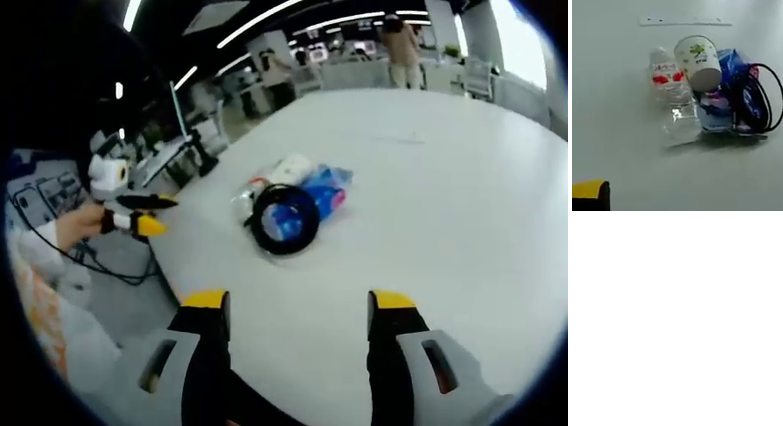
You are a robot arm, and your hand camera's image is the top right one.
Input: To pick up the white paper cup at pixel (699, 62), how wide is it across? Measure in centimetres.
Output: 5.8 cm
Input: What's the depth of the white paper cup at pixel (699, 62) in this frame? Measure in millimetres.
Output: Looks like 279 mm.
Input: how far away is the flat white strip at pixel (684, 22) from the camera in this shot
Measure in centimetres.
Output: The flat white strip at pixel (684, 22) sits about 53.1 cm away.
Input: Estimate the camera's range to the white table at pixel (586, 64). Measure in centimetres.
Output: Somewhere near 32.6 cm.
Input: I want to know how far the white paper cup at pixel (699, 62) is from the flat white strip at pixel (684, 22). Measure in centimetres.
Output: I get 30.6 cm.
